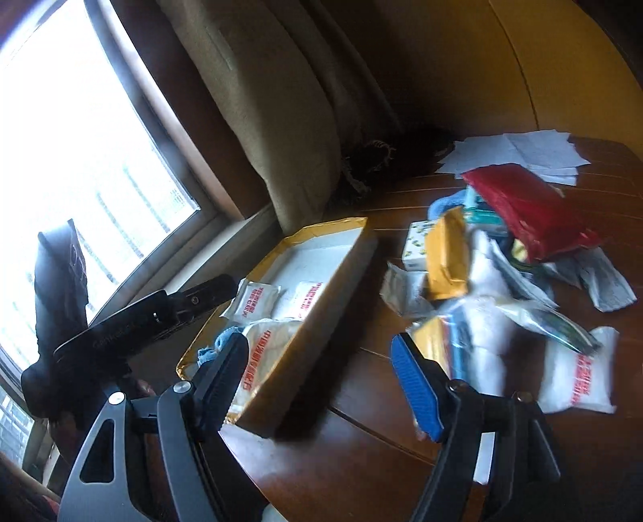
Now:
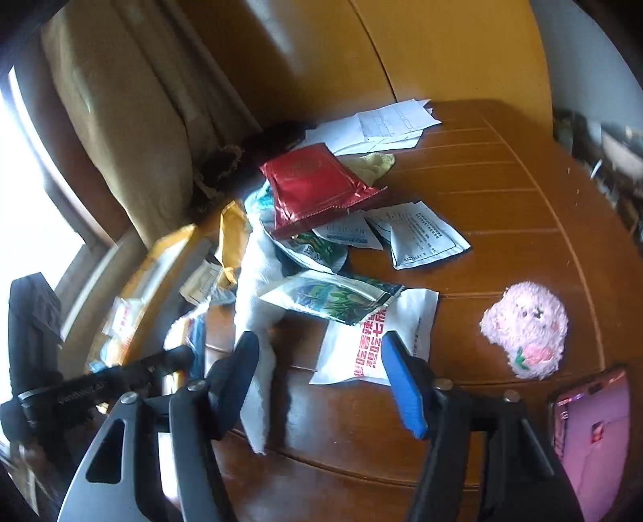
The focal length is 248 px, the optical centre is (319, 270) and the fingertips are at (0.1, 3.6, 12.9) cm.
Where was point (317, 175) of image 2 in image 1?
[547, 204]
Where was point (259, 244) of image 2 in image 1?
[489, 260]
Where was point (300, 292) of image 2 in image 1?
[540, 318]
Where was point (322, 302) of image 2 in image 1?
[557, 330]
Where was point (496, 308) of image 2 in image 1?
out of view
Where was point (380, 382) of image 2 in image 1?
[594, 409]
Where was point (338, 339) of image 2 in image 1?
[559, 366]
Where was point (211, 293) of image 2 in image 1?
[412, 300]
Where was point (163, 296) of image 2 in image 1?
[335, 289]
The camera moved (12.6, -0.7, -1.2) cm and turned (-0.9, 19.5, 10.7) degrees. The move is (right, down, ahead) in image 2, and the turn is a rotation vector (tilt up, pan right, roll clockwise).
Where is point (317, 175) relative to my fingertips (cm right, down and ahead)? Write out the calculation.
In image 1: (547, 204)
Lens distortion: too large to triangulate
Depth by eye ≈ 20.0 cm
Right of the camera ≈ -0.2 cm
Down from the camera ≈ -8.1 cm
Offset = (right, down, depth) - fingertips = (-0.2, -8.1, 20.0) - (0.1, 3.6, 12.9) = (-0.3, -11.7, 7.1) cm
Between the fingers? no
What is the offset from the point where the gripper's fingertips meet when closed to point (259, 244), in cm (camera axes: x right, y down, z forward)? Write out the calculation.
In image 1: (489, 260)
Lens distortion: too large to triangulate
Depth by eye ≈ 21.0 cm
Right of the camera ≈ -5.3 cm
Down from the camera ≈ -2.3 cm
Offset = (right, down, depth) - fingertips = (-5.3, -2.3, 21.0) - (0.1, 3.6, 12.9) = (-5.4, -5.9, 8.1) cm
Between the fingers? no
